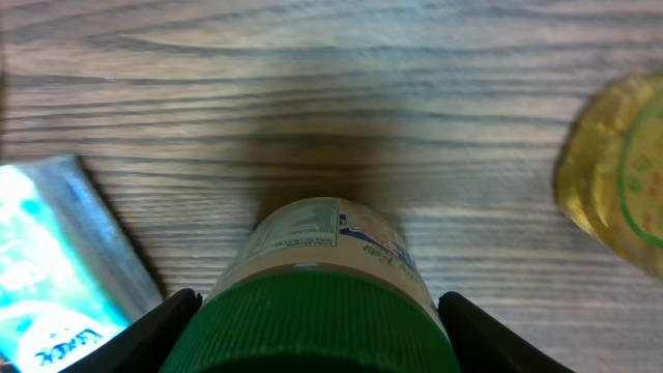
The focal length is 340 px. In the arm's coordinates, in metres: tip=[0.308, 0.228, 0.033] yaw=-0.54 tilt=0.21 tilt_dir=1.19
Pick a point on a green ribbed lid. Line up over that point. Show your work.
Green ribbed lid: at (300, 320)
Spot straight below the gripper: (332, 249)
Gap right in the image ≈ -0.004 m
Gap up in the image ≈ 0.020 m (measured in the arm's xy plane; from this camera angle, the point appears below the landing spot)
Image right, in the arm's axes = (cos(yaw), sin(yaw)) = (cos(-0.54), sin(-0.54)) = (0.858, -0.514)
Image up, in the arm's axes = (-sin(yaw), cos(yaw)) = (0.514, 0.858)
Move = gap right · image right + gap up · image up = -0.004 · (0.858, -0.514) + 0.020 · (0.514, 0.858) = (0.007, 0.019) m
Goal = tip + move = (0.308, 0.228) + (0.007, 0.019) = (0.315, 0.247) m
Distance to move = √(0.007² + 0.019²) = 0.02025 m
Lined up already (within 0.02 m)? 0.02025 ≥ 0.02, so no
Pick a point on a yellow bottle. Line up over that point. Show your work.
Yellow bottle: at (608, 185)
Spot straight below the gripper: (332, 249)
Gap right in the image ≈ 0.083 m
Gap up in the image ≈ 0.033 m
Image right, in the arm's axes = (cos(yaw), sin(yaw)) = (cos(-0.54), sin(-0.54)) = (0.858, -0.514)
Image up, in the arm's axes = (-sin(yaw), cos(yaw)) = (0.514, 0.858)
Move = gap right · image right + gap up · image up = 0.083 · (0.858, -0.514) + 0.033 · (0.514, 0.858) = (0.088, -0.014) m
Goal = tip + move = (0.308, 0.228) + (0.088, -0.014) = (0.396, 0.214) m
Distance to move = √(0.088² + (-0.014)²) = 0.089 m
Lined up already (within 0.02 m)? 0.089 ≥ 0.02, so no
